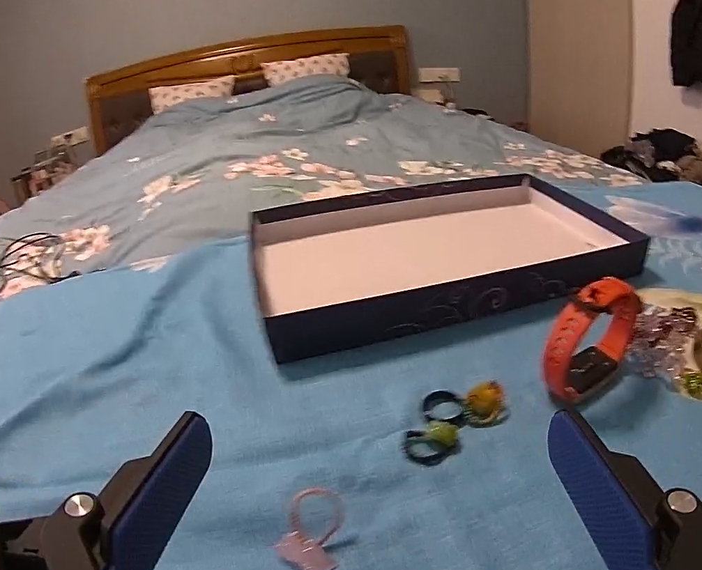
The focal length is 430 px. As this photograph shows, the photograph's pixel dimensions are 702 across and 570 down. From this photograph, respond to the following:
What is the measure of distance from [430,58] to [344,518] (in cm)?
260.5

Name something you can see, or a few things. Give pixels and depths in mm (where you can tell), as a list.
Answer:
- orange smartwatch [587, 350]
- pale tag [308, 531]: 149 mm
- blue floral bedspread [95, 374]: 237 mm

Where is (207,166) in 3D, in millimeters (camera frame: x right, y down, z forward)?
(-320, -261, 893)

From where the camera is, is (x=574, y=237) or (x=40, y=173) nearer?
(x=574, y=237)

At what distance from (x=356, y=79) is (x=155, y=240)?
6.115 ft

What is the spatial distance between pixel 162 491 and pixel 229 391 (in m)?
0.148

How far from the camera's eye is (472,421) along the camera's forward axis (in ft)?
0.632

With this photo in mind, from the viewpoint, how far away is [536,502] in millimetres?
148

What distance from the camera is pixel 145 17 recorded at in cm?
183.0

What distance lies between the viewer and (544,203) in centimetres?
41.6

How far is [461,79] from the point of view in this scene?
7.744ft

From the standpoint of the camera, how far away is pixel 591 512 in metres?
0.077

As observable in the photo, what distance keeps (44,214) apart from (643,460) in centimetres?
129.5

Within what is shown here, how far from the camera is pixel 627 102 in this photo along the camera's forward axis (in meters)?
1.669

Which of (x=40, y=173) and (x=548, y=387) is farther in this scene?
(x=40, y=173)

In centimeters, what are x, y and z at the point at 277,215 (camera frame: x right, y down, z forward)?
(-6.9, -6.5, 39.4)

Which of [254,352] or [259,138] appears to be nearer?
[254,352]

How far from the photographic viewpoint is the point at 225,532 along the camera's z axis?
148mm
